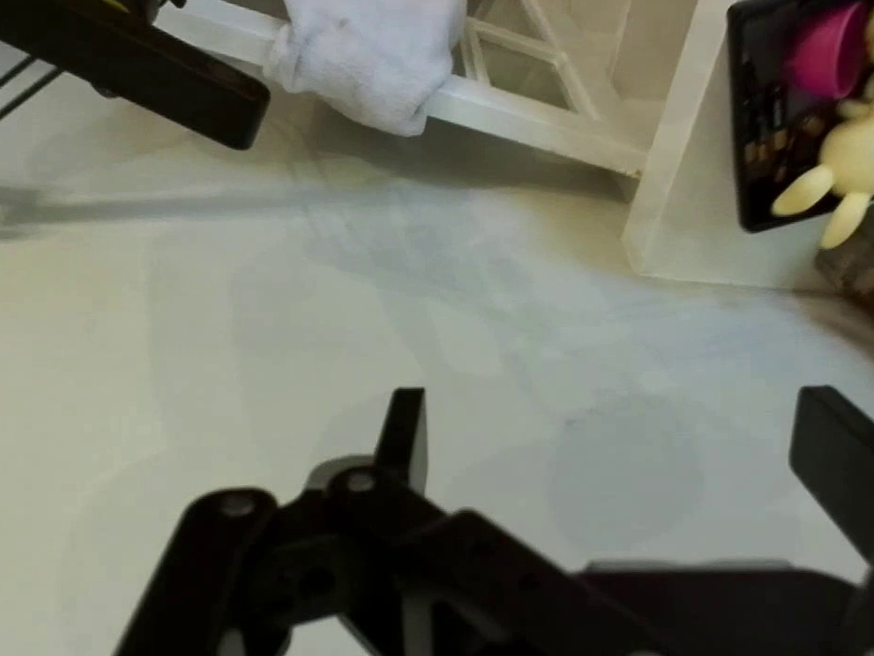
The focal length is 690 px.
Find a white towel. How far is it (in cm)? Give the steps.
Pixel: (371, 35)
Opposite edges: (284, 26), (451, 63)
Size in pixels = √((451 - 284)² + (63 - 26)²) = 171 px
Actual size ≈ 14.1 cm
Distance = focal length · actual size / size in pixels = 690 · 14.1 / 171 = 56.9 cm
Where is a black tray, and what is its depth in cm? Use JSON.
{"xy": [765, 18], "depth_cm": 46.0}
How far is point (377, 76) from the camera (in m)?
0.58
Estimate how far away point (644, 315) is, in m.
0.57
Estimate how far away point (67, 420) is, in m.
0.41
